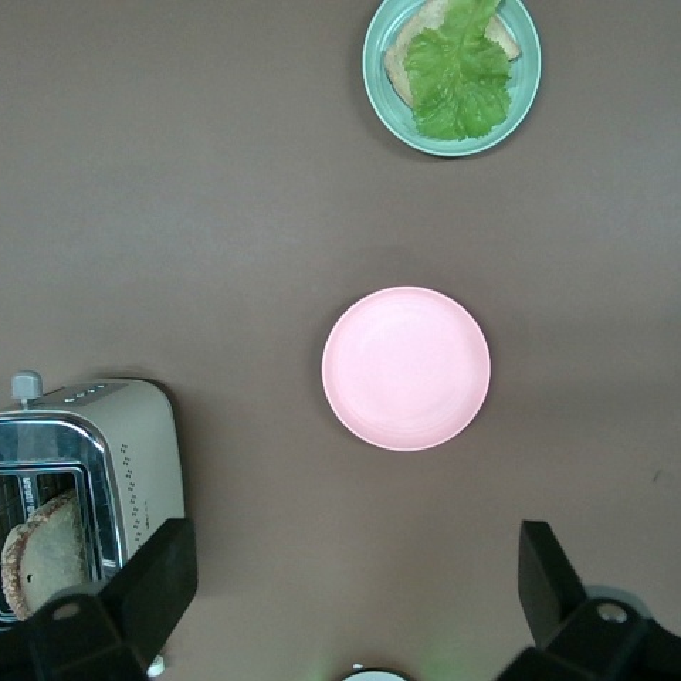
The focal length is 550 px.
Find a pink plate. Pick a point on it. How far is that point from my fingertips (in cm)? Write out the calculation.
Where the fingertips would meet: pixel (357, 554), depth ≈ 16.4 cm
Pink plate: pixel (407, 369), depth ≈ 67.9 cm
Ahead = object depth − fingertip depth = 67.9 − 16.4 = 51.5 cm
Right of the fingertips ≈ 3.0 cm
Down from the fingertips ≈ -3.4 cm
Total distance = √(ahead² + right² + down²) = √(51.5² + 3.0² + (-3.4)²) = 51.7 cm
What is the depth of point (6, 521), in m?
0.54
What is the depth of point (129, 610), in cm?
11.5
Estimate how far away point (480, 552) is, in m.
0.72
